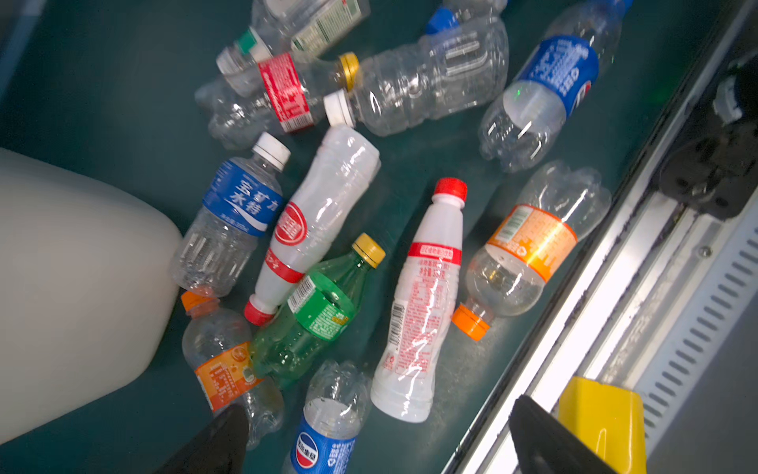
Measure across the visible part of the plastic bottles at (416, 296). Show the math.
Physical size: about 5.4 cm
Edge pixels: (394, 291), (454, 305)
Size in pixels = sqrt((454 - 394)^2 + (305 - 291)^2) = 62 px
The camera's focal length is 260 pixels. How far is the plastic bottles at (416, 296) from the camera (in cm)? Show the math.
Depth = focal length * physical size / size in pixels = 260 * 5.4 / 62 = 22.6 cm
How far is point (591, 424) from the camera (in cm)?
23.7
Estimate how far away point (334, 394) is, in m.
0.233
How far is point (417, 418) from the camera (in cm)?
21.8
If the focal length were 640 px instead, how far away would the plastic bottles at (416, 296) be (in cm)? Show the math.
Depth = focal length * physical size / size in pixels = 640 * 5.4 / 62 = 55.7 cm
